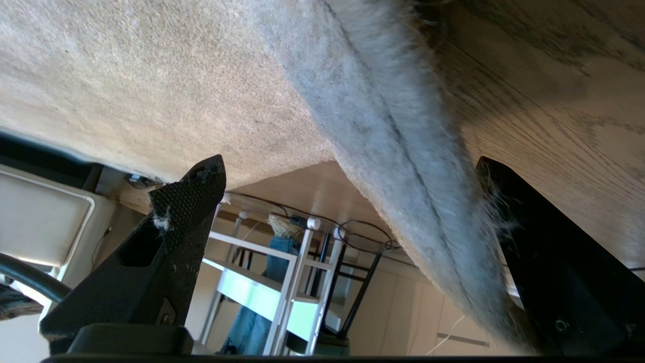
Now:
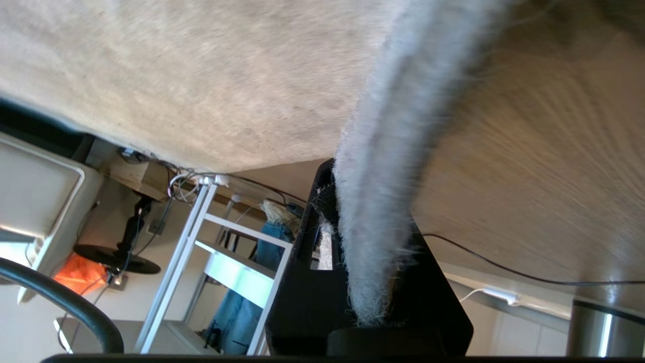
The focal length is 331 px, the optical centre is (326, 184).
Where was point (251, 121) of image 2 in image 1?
[225, 138]
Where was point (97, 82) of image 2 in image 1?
[86, 114]
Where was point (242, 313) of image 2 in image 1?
[255, 328]
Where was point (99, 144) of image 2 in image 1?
[107, 173]
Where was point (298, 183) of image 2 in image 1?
[295, 196]
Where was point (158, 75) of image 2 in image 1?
[133, 103]
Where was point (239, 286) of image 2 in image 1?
[250, 302]
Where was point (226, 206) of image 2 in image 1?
[235, 223]
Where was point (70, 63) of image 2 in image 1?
[59, 98]
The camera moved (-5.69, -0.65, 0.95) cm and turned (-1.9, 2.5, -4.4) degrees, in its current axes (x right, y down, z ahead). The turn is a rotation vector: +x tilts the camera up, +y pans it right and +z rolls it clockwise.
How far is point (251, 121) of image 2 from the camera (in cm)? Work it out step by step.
Match in image 1: (225, 138)
Lens distortion: small
Without the rotation = (225, 138) rotated by (1.9, -2.5, 4.4) degrees = (213, 118)
Shift in x = 213 - 251 = -38 px
Pixels from centre = 213 - 326 = -113 px
Depth = (focal length * move right - pixels from centre * move ahead) / shift = (331 * (-5.69) - (-113) * 0.95) / (-38) = (-1883.39 - (-107.35)) / (-38) = -1776.04 / (-38) = 46.7 cm
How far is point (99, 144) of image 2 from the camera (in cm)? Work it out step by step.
Match in image 1: (107, 173)
Lens distortion: small
Without the rotation = (107, 173) rotated by (1.9, -2.5, 4.4) degrees = (87, 144)
Shift in x = 87 - 99 = -12 px
Pixels from centre = 87 - 326 = -239 px
Depth = (focal length * move right - pixels from centre * move ahead) / shift = (331 * (-5.69) - (-239) * 0.95) / (-12) = (-1883.39 - (-227.05)) / (-12) = -1656.34 / (-12) = 138.0 cm
